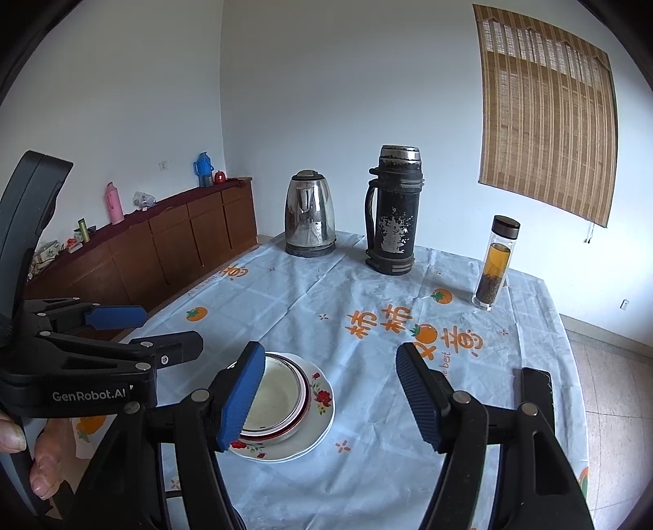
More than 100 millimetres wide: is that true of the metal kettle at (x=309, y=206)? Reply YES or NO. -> YES
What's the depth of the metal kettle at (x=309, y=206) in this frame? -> Around 68.8 centimetres.
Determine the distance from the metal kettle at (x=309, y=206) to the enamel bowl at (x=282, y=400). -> Somewhere around 53.0 centimetres.
